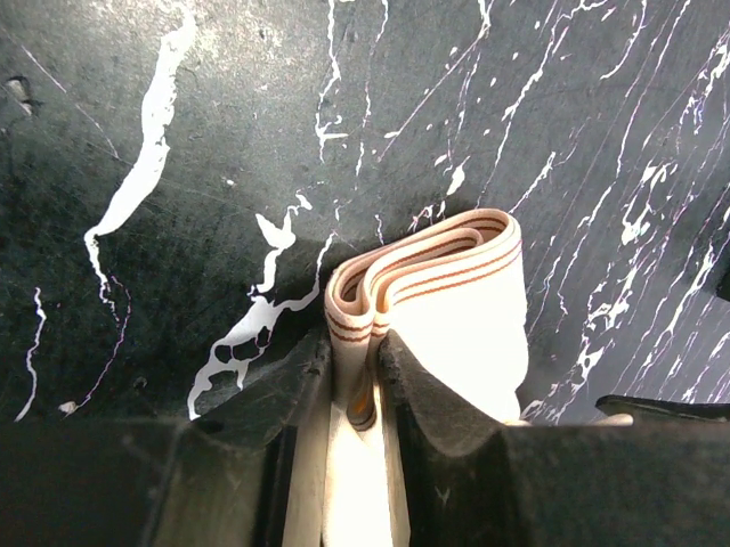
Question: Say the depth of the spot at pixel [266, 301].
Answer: 135 mm

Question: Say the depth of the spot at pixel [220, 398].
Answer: 140 mm

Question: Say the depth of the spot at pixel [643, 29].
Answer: 179 mm

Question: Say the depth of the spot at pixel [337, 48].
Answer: 115 mm

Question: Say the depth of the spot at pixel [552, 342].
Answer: 246 mm

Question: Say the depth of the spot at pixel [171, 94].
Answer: 99 mm

